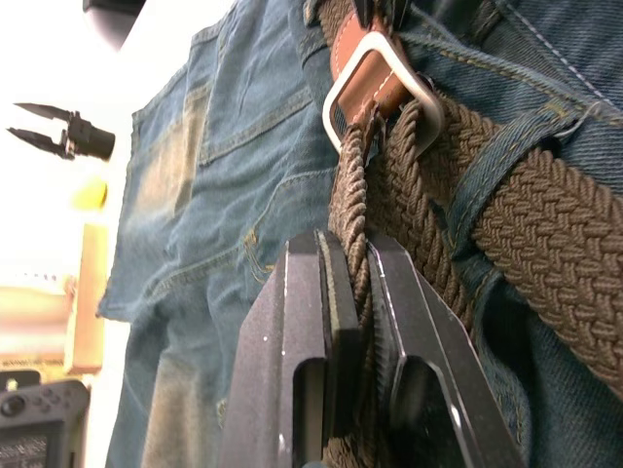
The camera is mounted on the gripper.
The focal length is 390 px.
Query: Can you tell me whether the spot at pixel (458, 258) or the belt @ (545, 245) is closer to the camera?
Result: It's the belt @ (545, 245).
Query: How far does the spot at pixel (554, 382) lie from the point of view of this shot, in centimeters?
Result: Approximately 10.0 centimeters.
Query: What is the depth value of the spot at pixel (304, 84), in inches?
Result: The camera is 9.9 inches from the spot at pixel (304, 84).
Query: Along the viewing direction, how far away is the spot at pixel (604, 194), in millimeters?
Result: I'd estimate 80 millimeters.
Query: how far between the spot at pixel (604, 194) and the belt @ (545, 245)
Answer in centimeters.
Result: They're about 1.6 centimeters apart.
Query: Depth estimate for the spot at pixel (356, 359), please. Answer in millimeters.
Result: It's about 63 millimeters away.
